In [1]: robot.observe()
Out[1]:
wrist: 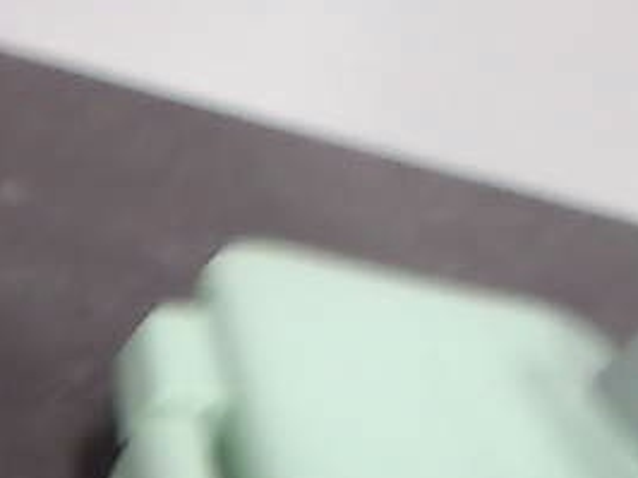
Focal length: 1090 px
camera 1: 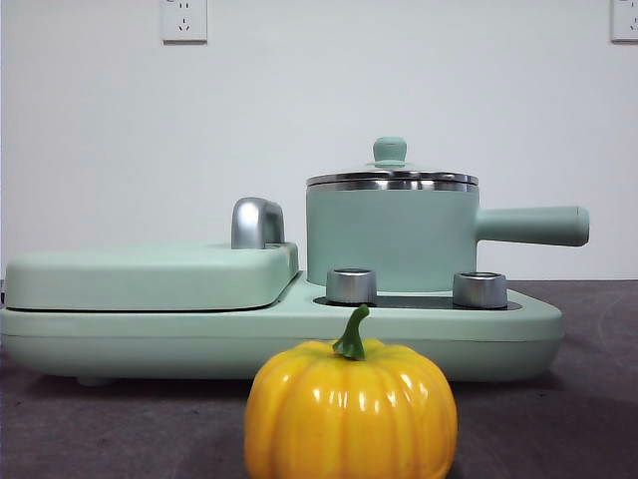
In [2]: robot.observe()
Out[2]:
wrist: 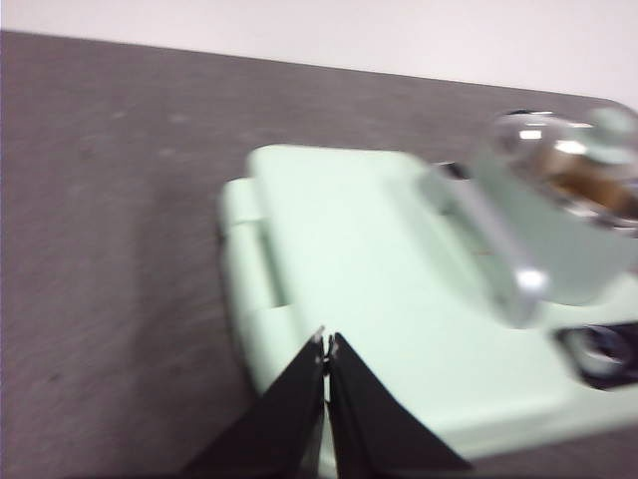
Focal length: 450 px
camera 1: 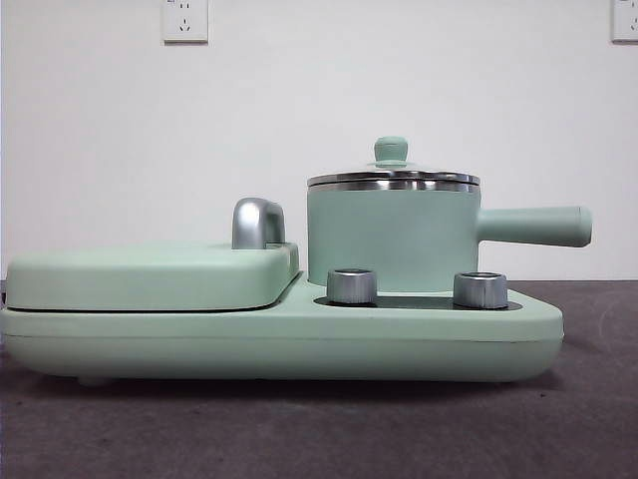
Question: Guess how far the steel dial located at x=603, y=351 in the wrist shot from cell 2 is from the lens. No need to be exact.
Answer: 325mm.

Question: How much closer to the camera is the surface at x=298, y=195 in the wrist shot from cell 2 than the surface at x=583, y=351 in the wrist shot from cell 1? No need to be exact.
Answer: 61mm.

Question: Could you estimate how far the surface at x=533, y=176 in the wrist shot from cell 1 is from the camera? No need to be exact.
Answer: 861mm.

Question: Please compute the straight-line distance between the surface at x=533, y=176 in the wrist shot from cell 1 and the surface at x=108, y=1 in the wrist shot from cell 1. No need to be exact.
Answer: 351mm.

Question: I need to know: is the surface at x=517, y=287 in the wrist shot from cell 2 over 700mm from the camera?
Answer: No.

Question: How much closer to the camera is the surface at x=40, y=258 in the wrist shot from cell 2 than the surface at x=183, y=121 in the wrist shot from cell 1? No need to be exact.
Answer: 368mm.

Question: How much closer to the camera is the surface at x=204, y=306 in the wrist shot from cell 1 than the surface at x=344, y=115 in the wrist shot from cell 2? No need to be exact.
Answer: 284mm.

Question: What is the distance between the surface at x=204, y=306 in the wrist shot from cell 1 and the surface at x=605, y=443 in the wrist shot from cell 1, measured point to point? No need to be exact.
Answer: 136mm.

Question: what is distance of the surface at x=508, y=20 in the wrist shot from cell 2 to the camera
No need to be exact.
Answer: 804mm.

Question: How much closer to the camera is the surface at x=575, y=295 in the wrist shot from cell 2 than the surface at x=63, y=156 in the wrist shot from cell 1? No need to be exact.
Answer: 233mm.

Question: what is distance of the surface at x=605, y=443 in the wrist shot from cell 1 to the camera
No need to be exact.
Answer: 344mm.

